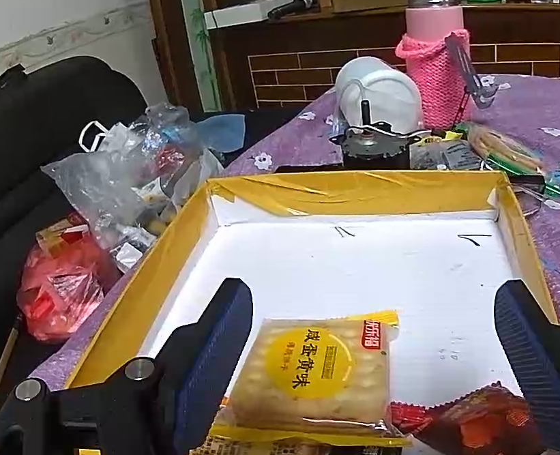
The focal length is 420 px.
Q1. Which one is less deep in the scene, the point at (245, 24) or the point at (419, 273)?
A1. the point at (419, 273)

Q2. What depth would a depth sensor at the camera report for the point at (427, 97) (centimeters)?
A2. 43.7 cm

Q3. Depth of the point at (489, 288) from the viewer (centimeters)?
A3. 23.2 cm

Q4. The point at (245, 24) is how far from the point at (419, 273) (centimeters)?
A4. 119.8 cm

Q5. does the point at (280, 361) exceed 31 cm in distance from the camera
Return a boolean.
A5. false

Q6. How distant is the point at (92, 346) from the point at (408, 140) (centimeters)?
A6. 27.8 cm

